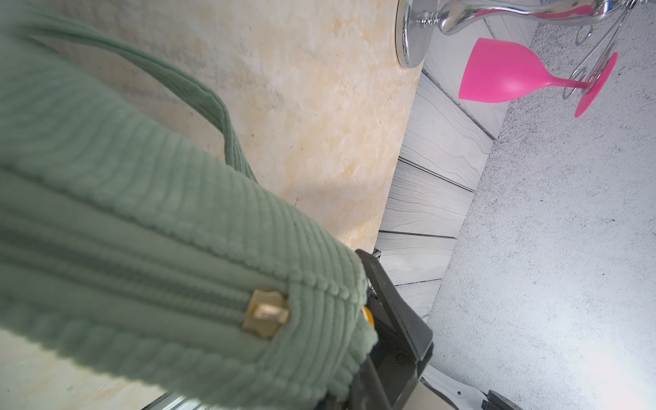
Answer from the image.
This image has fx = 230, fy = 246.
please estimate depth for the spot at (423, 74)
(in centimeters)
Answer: The distance from the camera to the spot at (423, 74) is 56.1 cm.
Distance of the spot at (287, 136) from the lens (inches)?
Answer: Looking through the camera, the spot at (287, 136) is about 11.4 in away.
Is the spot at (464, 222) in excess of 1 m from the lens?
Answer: no
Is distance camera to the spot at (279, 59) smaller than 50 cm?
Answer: yes
